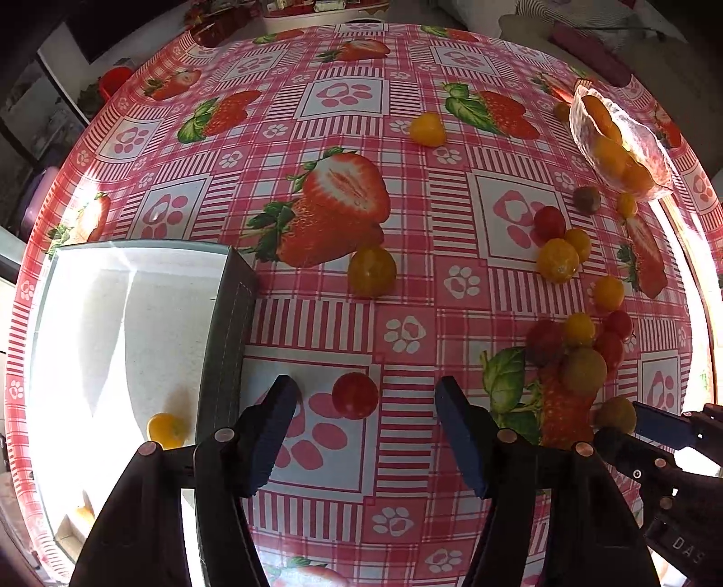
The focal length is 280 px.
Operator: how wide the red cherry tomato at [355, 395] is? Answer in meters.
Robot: roughly 0.020 m
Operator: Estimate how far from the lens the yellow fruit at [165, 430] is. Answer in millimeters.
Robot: roughly 102 mm
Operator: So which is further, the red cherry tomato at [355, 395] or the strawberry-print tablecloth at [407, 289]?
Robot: the strawberry-print tablecloth
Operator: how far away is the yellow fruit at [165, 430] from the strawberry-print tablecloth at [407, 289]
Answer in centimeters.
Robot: roughly 14.2 cm
